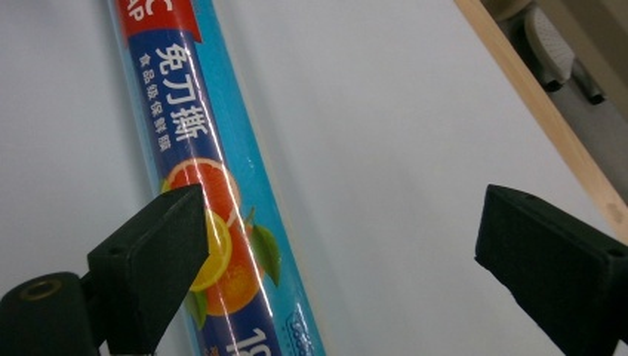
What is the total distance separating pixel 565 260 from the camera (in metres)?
0.065

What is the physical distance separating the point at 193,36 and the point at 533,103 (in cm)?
39.9

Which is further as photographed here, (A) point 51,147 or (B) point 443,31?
(B) point 443,31

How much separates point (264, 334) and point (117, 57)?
0.186 m

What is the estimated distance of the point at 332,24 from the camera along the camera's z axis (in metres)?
0.278

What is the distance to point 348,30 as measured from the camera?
0.283m

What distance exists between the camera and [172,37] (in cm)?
14.9

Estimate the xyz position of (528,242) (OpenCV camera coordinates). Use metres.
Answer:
(0.050, 0.015, 0.074)

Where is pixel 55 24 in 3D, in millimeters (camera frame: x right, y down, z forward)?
(-154, -91, 191)

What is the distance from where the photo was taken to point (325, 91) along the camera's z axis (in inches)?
9.73

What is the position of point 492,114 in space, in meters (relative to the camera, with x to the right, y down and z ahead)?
(0.175, -0.061, 0.313)

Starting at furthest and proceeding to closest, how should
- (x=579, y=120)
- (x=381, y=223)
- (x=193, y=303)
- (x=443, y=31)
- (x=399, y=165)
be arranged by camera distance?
(x=579, y=120) > (x=443, y=31) > (x=399, y=165) > (x=381, y=223) > (x=193, y=303)

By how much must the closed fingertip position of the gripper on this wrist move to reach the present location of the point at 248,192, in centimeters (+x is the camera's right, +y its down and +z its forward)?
(-3.6, 0.0, 2.4)

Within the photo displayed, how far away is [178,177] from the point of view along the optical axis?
13.2cm

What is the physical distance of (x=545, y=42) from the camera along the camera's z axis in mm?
1434

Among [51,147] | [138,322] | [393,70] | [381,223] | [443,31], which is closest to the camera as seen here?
[138,322]

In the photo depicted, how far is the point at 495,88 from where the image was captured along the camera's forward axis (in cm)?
33.2

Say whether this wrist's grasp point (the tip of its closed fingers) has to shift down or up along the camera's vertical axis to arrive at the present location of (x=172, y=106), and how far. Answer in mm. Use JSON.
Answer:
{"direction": "up", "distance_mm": 38}

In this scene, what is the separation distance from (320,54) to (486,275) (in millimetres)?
213

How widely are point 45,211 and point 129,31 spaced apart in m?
0.096

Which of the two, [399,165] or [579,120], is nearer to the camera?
[399,165]

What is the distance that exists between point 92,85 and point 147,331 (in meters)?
0.178

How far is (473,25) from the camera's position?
0.397 metres

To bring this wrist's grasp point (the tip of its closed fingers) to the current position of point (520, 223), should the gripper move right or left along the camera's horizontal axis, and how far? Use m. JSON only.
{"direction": "right", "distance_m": 0.040}

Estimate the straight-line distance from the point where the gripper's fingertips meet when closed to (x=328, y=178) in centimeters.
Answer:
10.7

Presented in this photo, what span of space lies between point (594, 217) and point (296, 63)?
324mm

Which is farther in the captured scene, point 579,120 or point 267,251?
point 579,120
